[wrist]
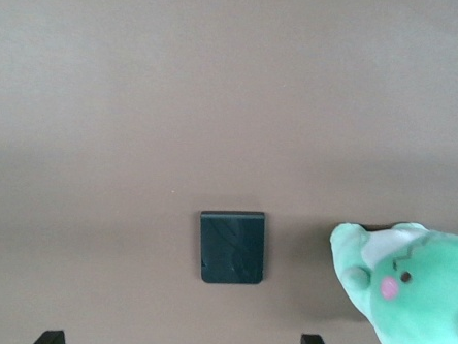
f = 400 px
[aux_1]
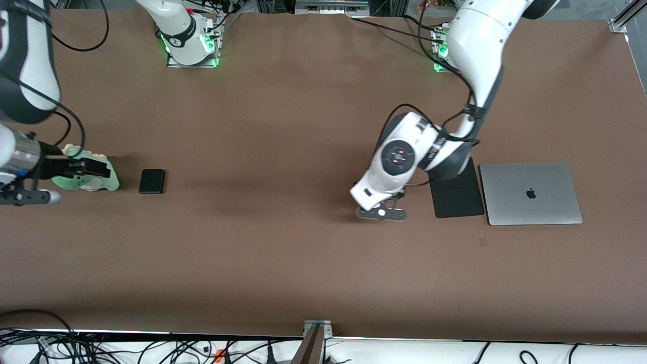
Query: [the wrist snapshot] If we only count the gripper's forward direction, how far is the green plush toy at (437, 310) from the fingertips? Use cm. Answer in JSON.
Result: {"result_cm": 11.4}
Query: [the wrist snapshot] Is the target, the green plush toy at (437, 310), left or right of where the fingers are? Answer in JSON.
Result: {"result": "right"}
